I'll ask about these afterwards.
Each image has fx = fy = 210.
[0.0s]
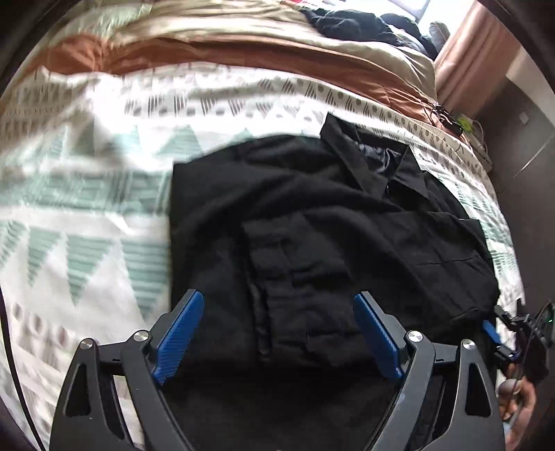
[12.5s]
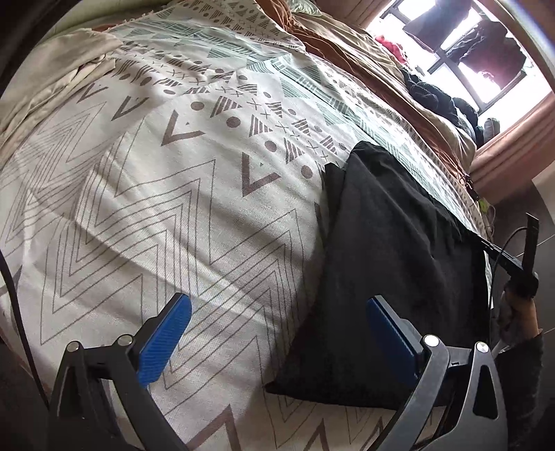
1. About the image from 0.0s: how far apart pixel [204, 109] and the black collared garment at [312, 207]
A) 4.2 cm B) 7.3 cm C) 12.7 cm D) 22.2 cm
D
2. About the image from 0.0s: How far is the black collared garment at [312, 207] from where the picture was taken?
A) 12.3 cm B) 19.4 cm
B
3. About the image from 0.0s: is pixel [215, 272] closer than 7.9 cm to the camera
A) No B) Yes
A
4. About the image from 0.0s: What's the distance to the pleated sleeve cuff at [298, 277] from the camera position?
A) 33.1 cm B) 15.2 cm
B
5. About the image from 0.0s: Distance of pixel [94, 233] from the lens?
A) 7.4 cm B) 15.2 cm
B
